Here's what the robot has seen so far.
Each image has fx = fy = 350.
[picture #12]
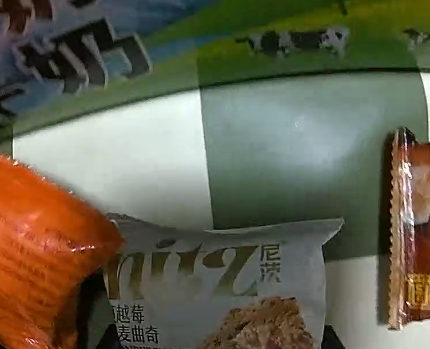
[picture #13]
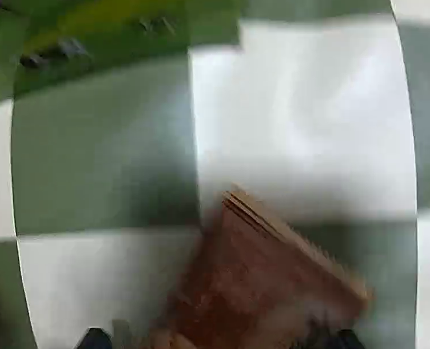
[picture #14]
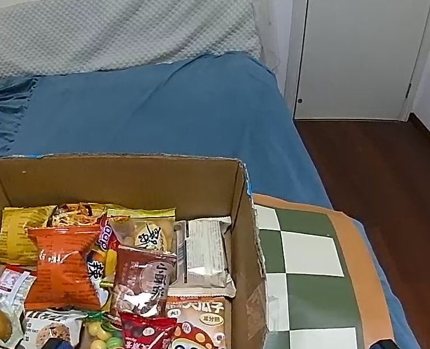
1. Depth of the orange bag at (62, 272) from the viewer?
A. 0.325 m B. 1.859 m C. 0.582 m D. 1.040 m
A
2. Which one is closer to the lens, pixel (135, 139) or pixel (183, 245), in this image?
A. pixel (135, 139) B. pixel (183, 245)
B
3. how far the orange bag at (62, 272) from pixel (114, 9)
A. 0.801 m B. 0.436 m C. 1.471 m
C
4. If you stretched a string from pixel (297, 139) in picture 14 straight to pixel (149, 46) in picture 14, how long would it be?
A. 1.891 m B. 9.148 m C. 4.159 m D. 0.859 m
D
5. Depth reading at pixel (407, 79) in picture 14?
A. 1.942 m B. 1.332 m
A
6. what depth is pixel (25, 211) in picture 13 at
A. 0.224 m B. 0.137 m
B
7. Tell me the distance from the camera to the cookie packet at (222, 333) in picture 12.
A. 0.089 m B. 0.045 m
A
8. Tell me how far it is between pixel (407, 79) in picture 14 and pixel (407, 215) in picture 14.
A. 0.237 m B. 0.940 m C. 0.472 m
B
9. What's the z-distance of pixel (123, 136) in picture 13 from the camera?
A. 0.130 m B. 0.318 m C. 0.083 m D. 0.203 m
A
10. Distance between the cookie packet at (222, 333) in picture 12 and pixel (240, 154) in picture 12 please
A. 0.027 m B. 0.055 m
B
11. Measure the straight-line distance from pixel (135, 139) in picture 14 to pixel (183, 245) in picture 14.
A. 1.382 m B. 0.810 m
B
